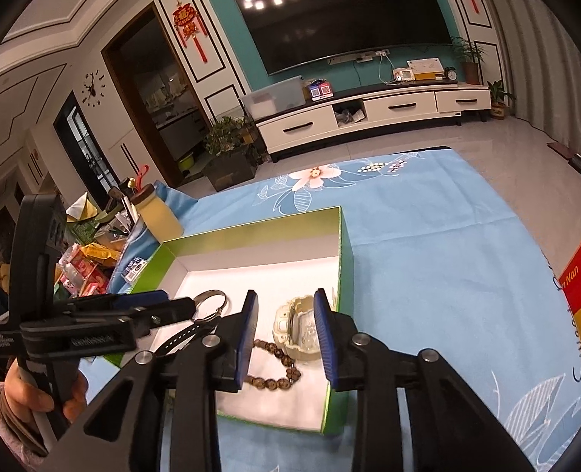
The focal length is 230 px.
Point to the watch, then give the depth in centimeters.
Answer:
(297, 328), 21.1 centimeters

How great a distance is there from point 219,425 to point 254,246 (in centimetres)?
21.6

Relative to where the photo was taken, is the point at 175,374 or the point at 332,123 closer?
the point at 175,374

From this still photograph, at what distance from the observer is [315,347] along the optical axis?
0.18m

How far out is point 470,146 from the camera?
1.16m

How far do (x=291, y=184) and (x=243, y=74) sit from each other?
178.7cm

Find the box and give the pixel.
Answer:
(344,256)

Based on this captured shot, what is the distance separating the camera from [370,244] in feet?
0.92

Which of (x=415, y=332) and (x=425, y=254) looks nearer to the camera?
(x=415, y=332)

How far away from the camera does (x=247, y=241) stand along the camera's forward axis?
0.29 metres

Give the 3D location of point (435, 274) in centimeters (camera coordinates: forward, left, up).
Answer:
(21.2, -15.5, -4.1)

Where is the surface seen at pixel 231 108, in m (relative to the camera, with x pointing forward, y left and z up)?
(1.847, 0.536, 1.162)

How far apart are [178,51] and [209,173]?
128.8cm

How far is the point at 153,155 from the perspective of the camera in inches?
88.49

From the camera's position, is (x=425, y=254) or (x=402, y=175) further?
(x=402, y=175)

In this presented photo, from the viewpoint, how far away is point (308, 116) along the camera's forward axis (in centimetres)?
157.9

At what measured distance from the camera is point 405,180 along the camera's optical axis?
1.161ft

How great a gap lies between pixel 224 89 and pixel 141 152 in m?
1.30

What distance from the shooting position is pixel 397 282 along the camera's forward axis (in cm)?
22.5

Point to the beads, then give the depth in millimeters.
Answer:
(272, 365), 201 millimeters
